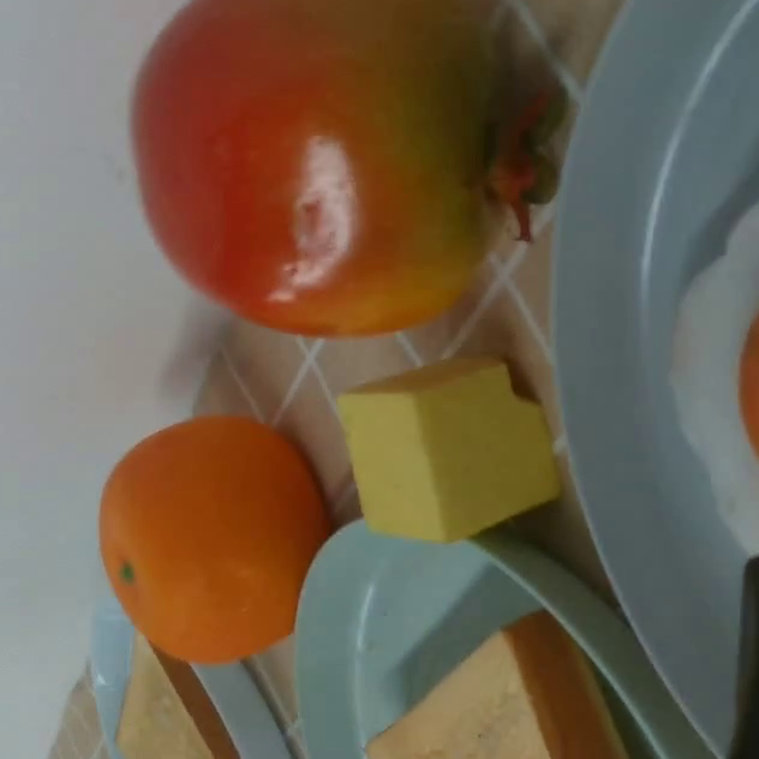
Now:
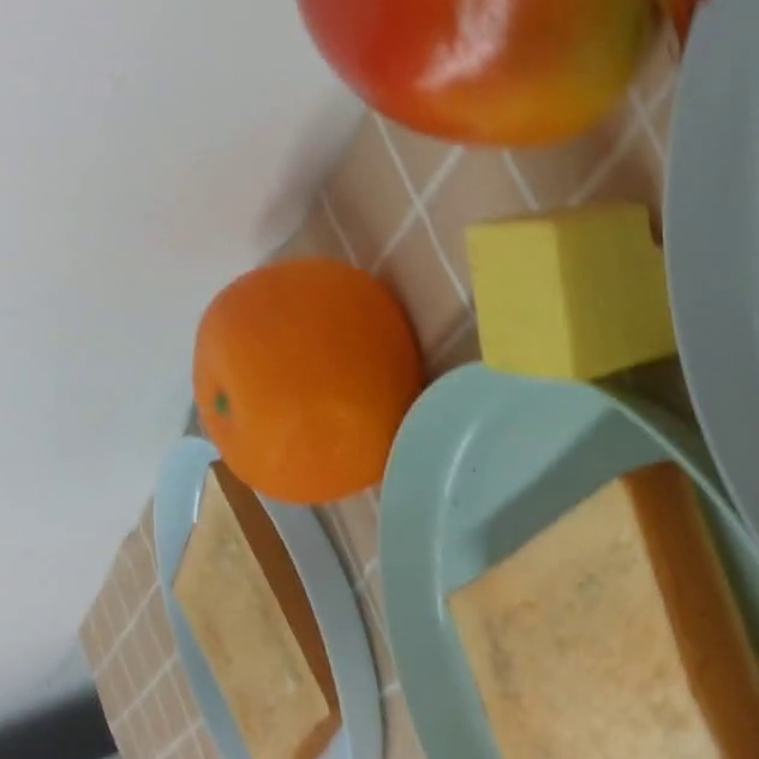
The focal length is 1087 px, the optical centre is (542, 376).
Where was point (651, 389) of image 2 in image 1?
[535, 536]
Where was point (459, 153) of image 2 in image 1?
hidden
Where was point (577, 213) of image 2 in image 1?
[438, 375]
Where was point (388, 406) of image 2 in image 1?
[295, 560]
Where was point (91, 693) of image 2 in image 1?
out of view
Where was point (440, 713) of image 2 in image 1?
out of view
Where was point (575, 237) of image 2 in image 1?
[433, 404]
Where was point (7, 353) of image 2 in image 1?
out of view
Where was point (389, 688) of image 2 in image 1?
out of view
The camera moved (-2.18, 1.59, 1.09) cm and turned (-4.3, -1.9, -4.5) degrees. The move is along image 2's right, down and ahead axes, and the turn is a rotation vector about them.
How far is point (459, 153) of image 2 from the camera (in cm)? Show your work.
In image 1: hidden, so can't triangulate
Depth by eye ≈ 30.3 cm
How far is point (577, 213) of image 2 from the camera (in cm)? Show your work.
In image 1: (438, 375)
Lens distortion: small
Corrected for the turn = (438, 375) rotated by (4.3, 1.9, 4.5) degrees = (478, 287)
Disparity in x = 478 − 577 = -99 px
Pixels from centre = 478 − 542 = -64 px
Depth = (focal length × move right − pixels from centre × move ahead) ÷ disparity = (1087 × (-2.18) − (-64) × 1.09) ÷ (-99) = (-2369.66 − (-69.76)) ÷ (-99) = -2299.9 ÷ (-99) = 23.2 cm
